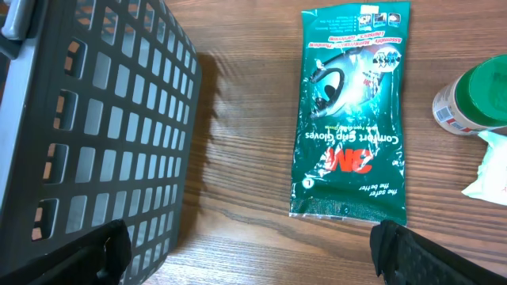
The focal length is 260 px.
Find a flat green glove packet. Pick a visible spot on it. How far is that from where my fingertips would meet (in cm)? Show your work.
Where the fingertips would meet: pixel (251, 234), depth ≈ 9.5 cm
Flat green glove packet: pixel (353, 111), depth ≈ 33.5 cm
Forward = object depth - fingertip depth = 33.5 - 9.5 = 24.0 cm
Right of the fingertips ≈ 13.1 cm
Down from the fingertips ≈ -7.6 cm
Distance = √(forward² + right² + down²) = √(24.0² + 13.1² + (-7.6)²) = 28.4 cm
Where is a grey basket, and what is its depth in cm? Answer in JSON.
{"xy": [94, 119], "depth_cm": 19.1}
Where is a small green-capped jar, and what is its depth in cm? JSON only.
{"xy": [475, 100], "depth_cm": 24.4}
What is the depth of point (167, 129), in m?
0.307
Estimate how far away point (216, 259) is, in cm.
37.6
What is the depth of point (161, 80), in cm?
28.1
